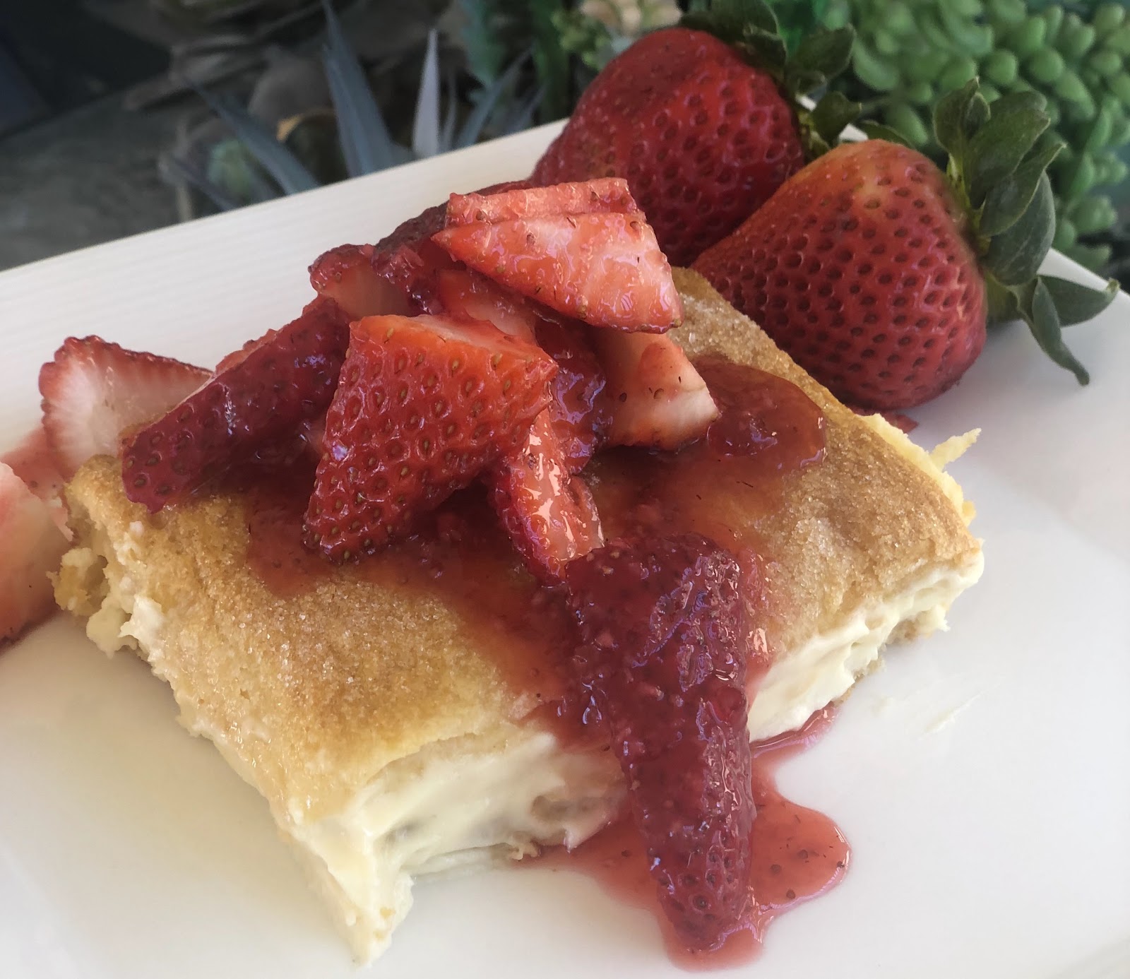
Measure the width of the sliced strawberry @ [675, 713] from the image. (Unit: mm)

17 mm

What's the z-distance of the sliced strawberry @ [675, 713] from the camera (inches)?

6.5 in

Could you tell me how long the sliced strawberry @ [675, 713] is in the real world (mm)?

44 mm

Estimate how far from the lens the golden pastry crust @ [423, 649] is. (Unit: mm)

172 mm

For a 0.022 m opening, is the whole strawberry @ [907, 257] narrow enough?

no

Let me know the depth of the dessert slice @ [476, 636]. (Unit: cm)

17.3 cm

